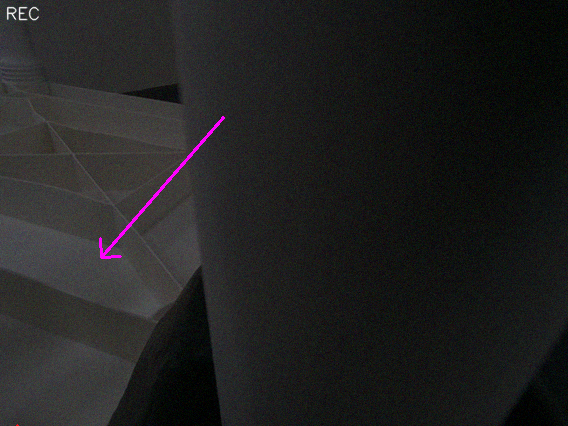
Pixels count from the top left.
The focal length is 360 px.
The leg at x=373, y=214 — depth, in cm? 5.6 cm
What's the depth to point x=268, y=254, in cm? 6.3 cm
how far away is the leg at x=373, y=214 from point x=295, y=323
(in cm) 2.5 cm
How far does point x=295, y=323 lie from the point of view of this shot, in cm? 6.5 cm
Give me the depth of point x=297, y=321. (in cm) 6.5 cm
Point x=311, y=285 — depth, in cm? 6.2 cm
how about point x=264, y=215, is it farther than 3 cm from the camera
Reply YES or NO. YES
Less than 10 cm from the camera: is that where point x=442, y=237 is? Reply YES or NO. YES
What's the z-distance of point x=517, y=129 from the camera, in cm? 5.1 cm
